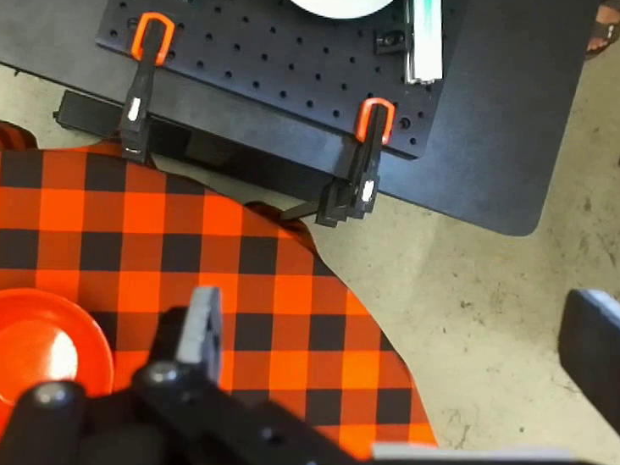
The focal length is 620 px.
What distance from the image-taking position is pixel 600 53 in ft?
5.229

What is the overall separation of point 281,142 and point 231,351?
0.235 metres

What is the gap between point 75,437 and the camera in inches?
3.77

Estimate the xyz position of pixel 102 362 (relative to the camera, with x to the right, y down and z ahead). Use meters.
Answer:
(-0.203, 0.127, 0.594)

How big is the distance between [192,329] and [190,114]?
1.427ft

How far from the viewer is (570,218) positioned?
1574 mm

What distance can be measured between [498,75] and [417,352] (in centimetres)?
99.9

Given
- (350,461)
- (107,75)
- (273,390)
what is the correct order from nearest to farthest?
(350,461) < (107,75) < (273,390)

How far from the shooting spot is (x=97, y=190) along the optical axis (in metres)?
0.630

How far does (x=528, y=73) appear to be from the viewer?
0.612 metres

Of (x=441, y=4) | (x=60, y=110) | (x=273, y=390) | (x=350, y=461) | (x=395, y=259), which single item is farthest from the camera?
(x=395, y=259)

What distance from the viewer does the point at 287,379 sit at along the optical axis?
66.7cm

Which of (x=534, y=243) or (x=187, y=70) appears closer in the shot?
(x=187, y=70)

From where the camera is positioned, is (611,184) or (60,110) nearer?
(60,110)

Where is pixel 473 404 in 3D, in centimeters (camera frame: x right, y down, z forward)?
(39.6, 41.9, 153.3)

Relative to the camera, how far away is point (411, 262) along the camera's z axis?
4.891 feet

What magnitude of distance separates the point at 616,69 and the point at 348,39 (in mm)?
1292

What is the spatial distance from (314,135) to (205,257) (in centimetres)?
18.3

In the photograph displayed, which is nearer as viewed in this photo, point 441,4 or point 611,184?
point 441,4

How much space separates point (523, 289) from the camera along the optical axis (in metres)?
1.548

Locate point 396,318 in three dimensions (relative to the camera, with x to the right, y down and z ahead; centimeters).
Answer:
(20.4, 20.4, 148.9)

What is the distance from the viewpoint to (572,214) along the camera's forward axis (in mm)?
1576

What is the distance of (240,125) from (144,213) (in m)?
0.160
